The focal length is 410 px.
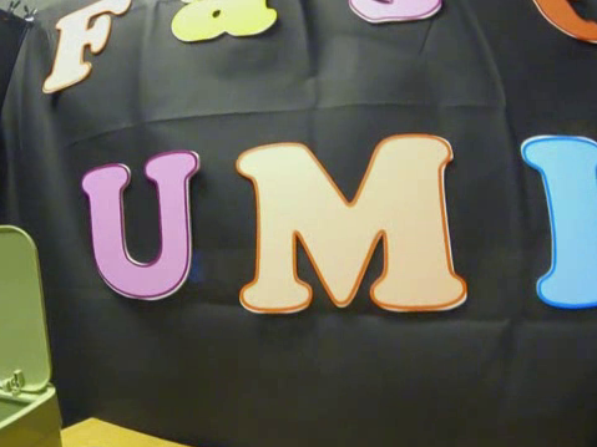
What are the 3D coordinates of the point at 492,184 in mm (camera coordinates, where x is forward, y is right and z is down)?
(554, 299, -75)

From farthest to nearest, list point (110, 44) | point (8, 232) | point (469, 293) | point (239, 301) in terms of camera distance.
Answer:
1. point (110, 44)
2. point (239, 301)
3. point (469, 293)
4. point (8, 232)

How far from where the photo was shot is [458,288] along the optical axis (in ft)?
1.80

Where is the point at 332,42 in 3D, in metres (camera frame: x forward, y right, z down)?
(0.662, 0.081, -0.375)

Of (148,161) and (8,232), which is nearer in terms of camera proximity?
(8,232)

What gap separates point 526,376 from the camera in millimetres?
498

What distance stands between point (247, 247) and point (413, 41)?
20.15 inches

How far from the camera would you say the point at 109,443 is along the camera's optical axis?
0.58 metres

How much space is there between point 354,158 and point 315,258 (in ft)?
0.61

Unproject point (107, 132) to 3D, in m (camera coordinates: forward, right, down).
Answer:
(0.755, -0.388, -0.233)

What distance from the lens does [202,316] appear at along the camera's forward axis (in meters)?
0.65

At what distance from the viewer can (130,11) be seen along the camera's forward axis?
796 mm

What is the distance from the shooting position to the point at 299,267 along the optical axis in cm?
61.8

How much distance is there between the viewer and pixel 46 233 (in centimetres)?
74.0

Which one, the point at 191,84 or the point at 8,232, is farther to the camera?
the point at 191,84

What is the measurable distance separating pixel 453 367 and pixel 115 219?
0.67 meters

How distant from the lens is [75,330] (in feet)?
2.37

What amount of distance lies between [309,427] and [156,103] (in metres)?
0.74

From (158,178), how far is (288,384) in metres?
0.47

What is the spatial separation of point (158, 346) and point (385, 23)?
2.654ft

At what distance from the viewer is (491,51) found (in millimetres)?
577

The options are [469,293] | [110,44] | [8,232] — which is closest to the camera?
[8,232]
